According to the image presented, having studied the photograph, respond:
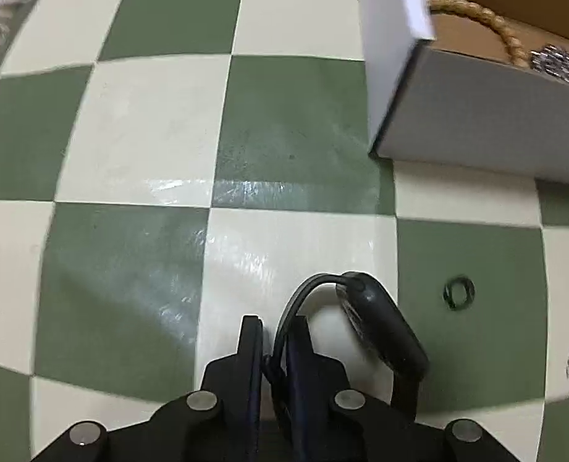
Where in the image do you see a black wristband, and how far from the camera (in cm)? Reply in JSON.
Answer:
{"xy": [383, 327], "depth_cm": 10.1}

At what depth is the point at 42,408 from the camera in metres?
0.127

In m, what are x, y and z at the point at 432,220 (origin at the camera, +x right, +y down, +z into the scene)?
(0.062, -0.004, 0.151)

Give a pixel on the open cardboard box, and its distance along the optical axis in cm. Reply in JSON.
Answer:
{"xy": [534, 141], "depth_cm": 12.6}

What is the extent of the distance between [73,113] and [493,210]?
0.208 meters

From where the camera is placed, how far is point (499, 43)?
0.177 metres

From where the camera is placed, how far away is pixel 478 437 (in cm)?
6.4

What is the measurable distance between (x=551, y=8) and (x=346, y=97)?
0.163 meters

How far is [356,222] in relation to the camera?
15.0 centimetres

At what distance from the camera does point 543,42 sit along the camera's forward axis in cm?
18.1

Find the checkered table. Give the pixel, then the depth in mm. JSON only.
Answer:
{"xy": [144, 153], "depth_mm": 158}

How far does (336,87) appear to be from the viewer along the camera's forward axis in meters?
0.168

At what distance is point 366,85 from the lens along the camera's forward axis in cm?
16.5

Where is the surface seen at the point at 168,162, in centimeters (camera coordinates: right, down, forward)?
(-5.0, -3.0, 15.7)

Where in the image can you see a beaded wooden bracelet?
(490,21)

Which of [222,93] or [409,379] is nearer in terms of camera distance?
[409,379]

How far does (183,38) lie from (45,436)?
0.206 m

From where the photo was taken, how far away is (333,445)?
0.229 ft

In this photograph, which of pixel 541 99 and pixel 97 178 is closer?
pixel 541 99

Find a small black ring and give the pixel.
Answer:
(458, 290)

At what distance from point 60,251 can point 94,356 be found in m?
0.049

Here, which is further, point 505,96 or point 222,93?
point 222,93
